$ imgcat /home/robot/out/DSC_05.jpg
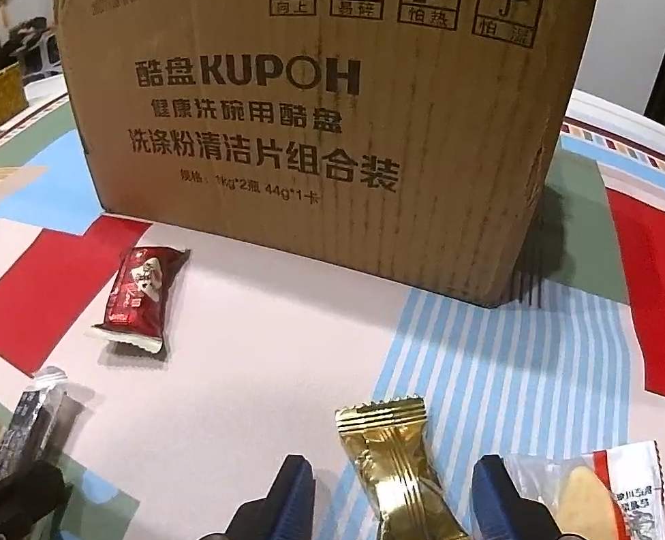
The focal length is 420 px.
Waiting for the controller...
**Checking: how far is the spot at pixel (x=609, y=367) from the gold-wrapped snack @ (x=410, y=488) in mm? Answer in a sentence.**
From the spot at pixel (x=609, y=367) to the gold-wrapped snack @ (x=410, y=488) it is 102 millimeters.

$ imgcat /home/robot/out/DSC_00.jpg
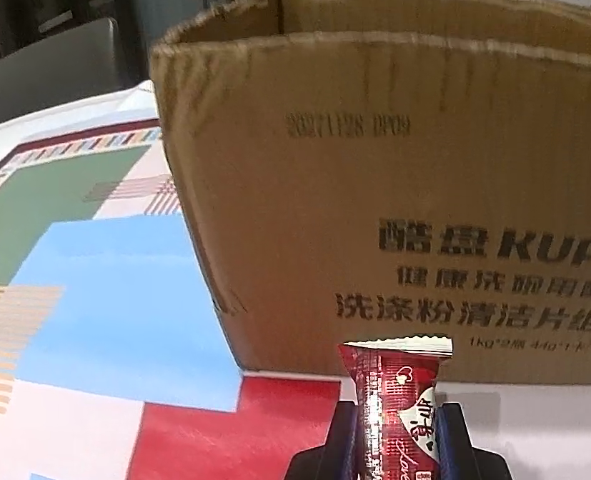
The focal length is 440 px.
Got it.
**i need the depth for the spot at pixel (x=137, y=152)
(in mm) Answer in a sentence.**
From where the picture was taken, the spot at pixel (x=137, y=152) is about 426 millimeters away.

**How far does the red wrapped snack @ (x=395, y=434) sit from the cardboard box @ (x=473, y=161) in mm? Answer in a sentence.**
The segment joining the cardboard box @ (x=473, y=161) and the red wrapped snack @ (x=395, y=434) has a length of 73 millimeters.

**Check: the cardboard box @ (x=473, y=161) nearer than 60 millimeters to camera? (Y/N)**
N.

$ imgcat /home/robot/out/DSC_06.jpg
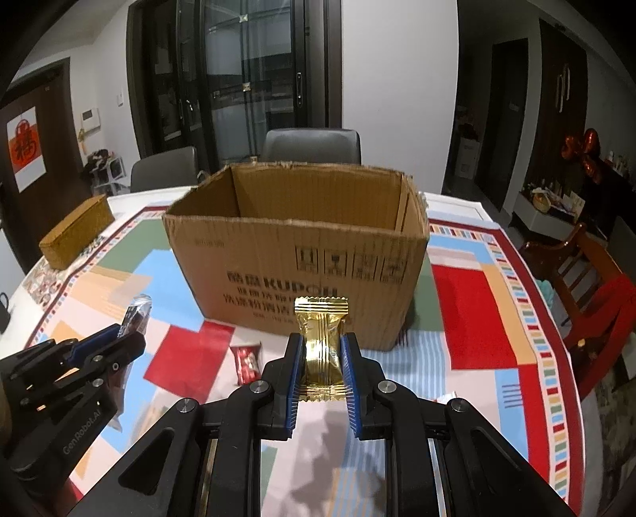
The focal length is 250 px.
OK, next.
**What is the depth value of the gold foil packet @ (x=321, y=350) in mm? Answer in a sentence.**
The range from the camera to the gold foil packet @ (x=321, y=350) is 110 millimeters.

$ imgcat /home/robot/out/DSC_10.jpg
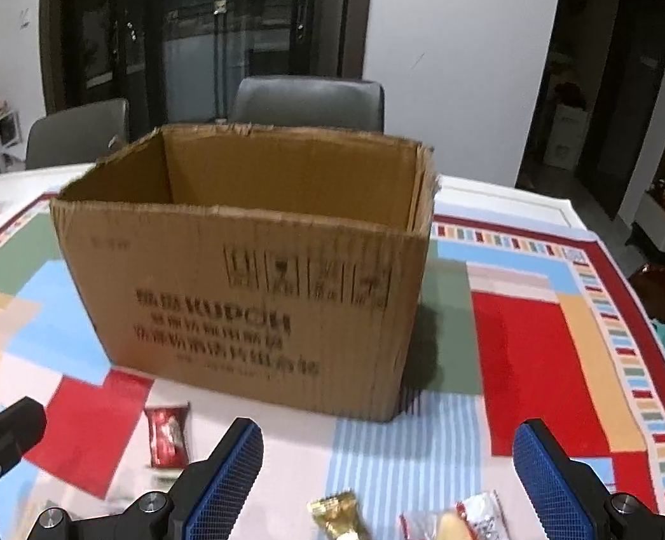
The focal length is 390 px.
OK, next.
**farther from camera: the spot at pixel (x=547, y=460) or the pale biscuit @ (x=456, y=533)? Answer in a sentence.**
Of the two, the spot at pixel (x=547, y=460) and the pale biscuit @ (x=456, y=533), the farther is the pale biscuit @ (x=456, y=533).

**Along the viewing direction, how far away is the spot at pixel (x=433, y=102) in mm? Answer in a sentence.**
As far as I can tell, the spot at pixel (x=433, y=102) is 1199 millimeters from the camera.

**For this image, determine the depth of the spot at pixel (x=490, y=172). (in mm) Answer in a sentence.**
From where the picture was taken, the spot at pixel (x=490, y=172) is about 1292 millimeters away.

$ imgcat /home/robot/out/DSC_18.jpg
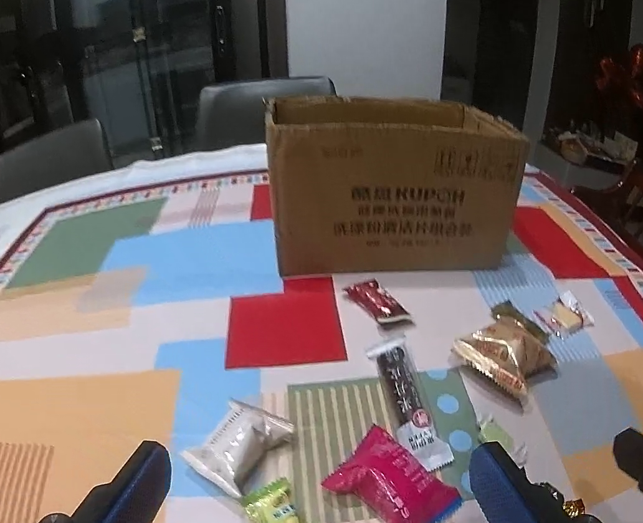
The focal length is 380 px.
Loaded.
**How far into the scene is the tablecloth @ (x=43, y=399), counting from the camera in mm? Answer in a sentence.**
In camera coordinates, the tablecloth @ (x=43, y=399) has a depth of 250 millimeters.

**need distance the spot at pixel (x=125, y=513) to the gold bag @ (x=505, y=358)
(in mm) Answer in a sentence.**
Measured in 3D, the distance from the spot at pixel (x=125, y=513) to the gold bag @ (x=505, y=358) is 252 millimeters.

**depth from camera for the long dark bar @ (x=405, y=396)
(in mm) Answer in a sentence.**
As far as I can tell, the long dark bar @ (x=405, y=396) is 238 millimeters from the camera.

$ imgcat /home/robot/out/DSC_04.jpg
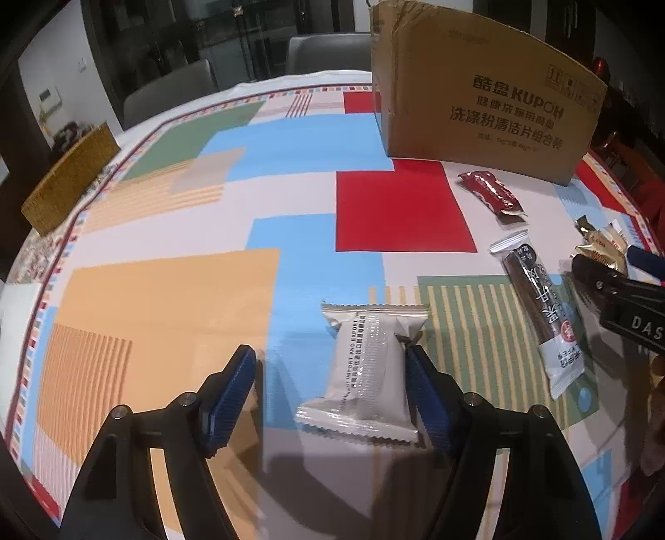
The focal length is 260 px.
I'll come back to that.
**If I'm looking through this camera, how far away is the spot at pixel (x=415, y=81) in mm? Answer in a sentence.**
Along the camera's viewing axis, the spot at pixel (x=415, y=81) is 140 millimeters out.

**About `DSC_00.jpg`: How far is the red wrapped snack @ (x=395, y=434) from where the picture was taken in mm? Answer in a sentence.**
Along the camera's viewing axis, the red wrapped snack @ (x=395, y=434) is 95 millimeters out.

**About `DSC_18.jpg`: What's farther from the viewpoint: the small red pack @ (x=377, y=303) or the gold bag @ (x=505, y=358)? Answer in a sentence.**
Of the small red pack @ (x=377, y=303) and the gold bag @ (x=505, y=358), the one with the larger depth is the small red pack.

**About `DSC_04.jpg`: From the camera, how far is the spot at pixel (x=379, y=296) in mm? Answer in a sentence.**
The estimated depth of the spot at pixel (x=379, y=296) from the camera is 140 millimeters.

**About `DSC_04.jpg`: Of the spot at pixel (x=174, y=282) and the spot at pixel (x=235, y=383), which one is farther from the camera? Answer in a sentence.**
Between the spot at pixel (x=174, y=282) and the spot at pixel (x=235, y=383), the one that lies farther from the camera is the spot at pixel (x=174, y=282).

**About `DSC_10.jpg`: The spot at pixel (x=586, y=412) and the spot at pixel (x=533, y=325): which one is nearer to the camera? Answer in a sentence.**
Between the spot at pixel (x=586, y=412) and the spot at pixel (x=533, y=325), the one closer to the camera is the spot at pixel (x=586, y=412).

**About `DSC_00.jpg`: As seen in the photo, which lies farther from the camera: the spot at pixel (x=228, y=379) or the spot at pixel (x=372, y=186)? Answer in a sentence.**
As for the spot at pixel (x=228, y=379) and the spot at pixel (x=372, y=186), the farther away is the spot at pixel (x=228, y=379).

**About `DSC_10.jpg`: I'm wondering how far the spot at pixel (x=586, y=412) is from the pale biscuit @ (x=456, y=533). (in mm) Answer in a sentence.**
The distance separating the pale biscuit @ (x=456, y=533) and the spot at pixel (x=586, y=412) is roughly 155 millimeters.

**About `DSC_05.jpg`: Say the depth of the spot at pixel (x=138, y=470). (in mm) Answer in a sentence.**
The spot at pixel (x=138, y=470) has a depth from the camera of 121 millimeters.

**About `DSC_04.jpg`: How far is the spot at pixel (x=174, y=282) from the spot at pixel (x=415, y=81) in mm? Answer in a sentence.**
As the crow flies, the spot at pixel (x=174, y=282) to the spot at pixel (x=415, y=81) is 231 millimeters.

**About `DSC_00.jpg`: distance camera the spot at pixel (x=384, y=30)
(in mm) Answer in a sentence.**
The image puts the spot at pixel (x=384, y=30) at a depth of 219 millimeters.

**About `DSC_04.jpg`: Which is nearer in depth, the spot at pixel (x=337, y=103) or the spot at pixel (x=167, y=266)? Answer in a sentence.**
Out of the spot at pixel (x=337, y=103) and the spot at pixel (x=167, y=266), closest to the camera is the spot at pixel (x=167, y=266).

